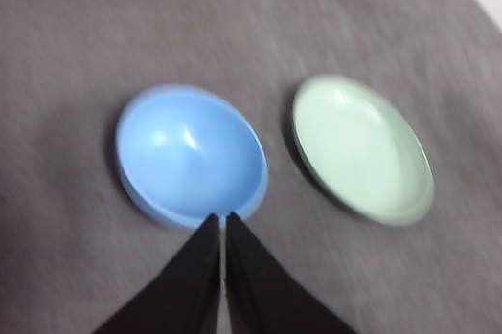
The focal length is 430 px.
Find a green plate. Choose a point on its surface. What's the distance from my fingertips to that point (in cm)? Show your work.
Where the fingertips would meet: pixel (227, 226), depth ≈ 12.3 cm
Green plate: pixel (362, 147), depth ≈ 55.3 cm
Ahead = object depth - fingertip depth = 55.3 - 12.3 = 43.0 cm
Right of the fingertips ≈ 17.5 cm
Down from the fingertips ≈ 0.3 cm
Total distance = sqrt(ahead^2 + right^2 + down^2) = sqrt(43.0^2 + 17.5^2 + 0.3^2) = 46.4 cm
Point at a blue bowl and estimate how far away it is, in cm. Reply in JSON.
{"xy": [192, 155], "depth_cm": 41.9}
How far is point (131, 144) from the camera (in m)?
0.375
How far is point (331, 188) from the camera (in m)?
0.464
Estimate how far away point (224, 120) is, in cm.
42.4
